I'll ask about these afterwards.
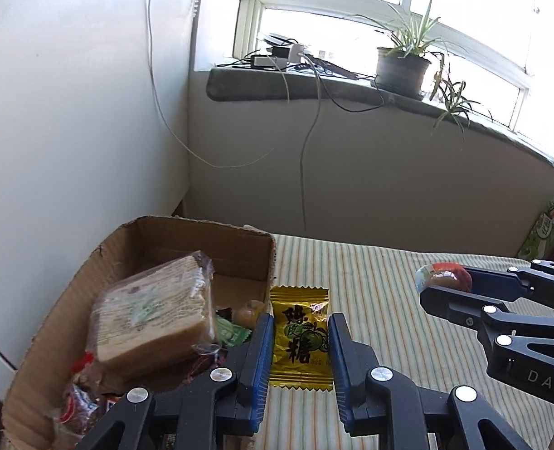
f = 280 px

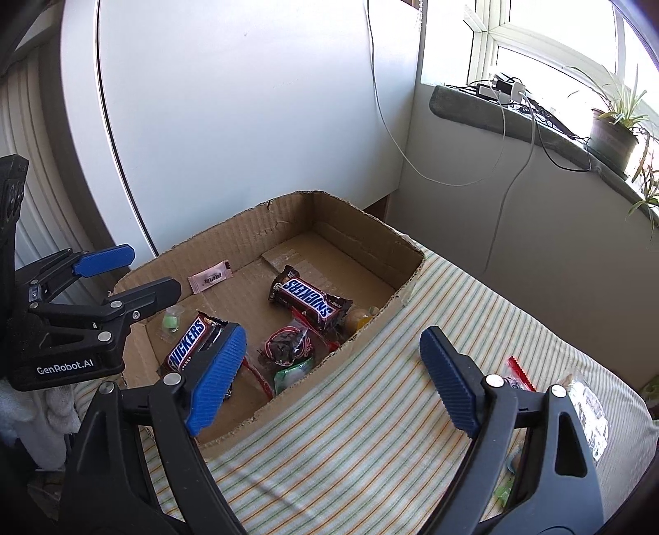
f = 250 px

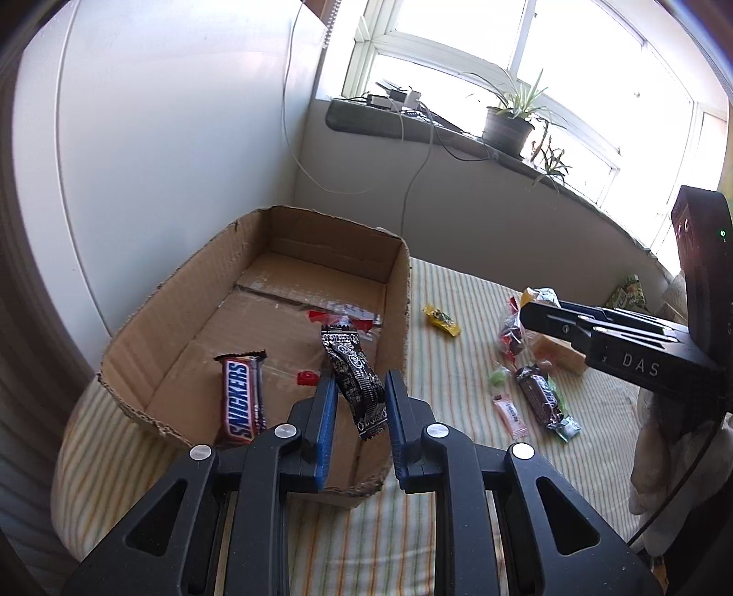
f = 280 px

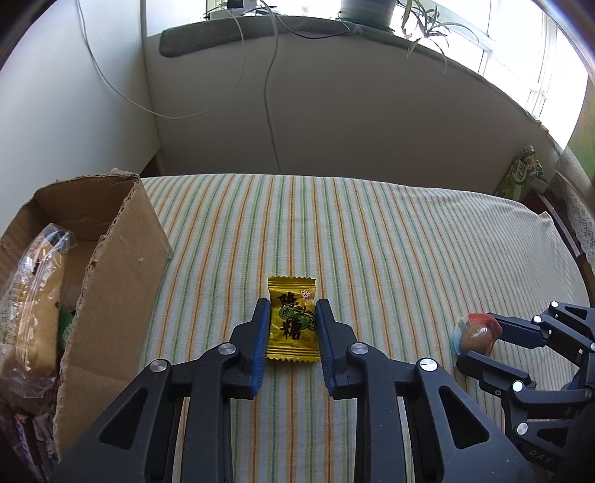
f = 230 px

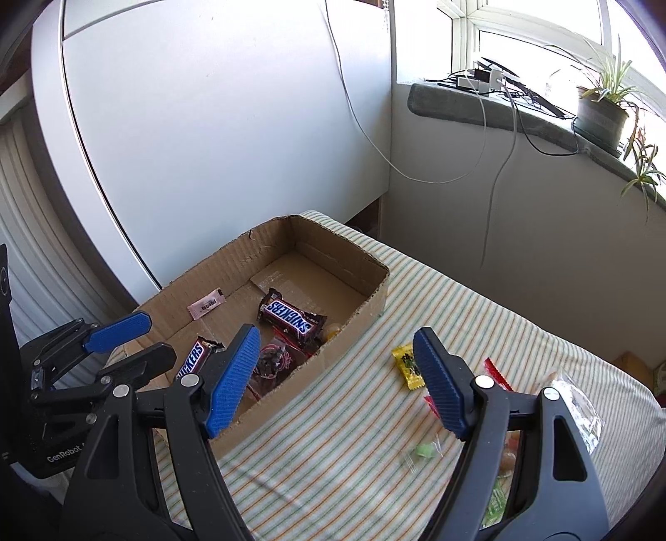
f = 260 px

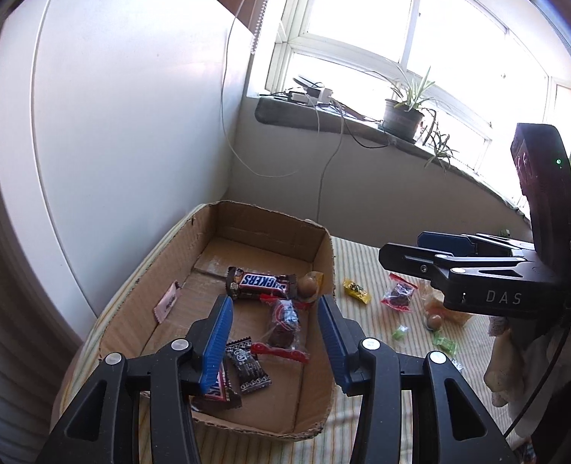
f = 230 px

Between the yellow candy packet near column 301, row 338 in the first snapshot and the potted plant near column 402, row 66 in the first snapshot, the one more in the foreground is the yellow candy packet.
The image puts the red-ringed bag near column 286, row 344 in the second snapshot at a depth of 7.0 in.
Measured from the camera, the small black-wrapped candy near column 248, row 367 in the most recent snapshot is 7.0 in away.
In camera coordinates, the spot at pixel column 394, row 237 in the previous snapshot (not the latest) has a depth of 31.5 in.
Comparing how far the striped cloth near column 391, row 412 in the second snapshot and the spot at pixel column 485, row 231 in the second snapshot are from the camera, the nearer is the striped cloth near column 391, row 412 in the second snapshot.
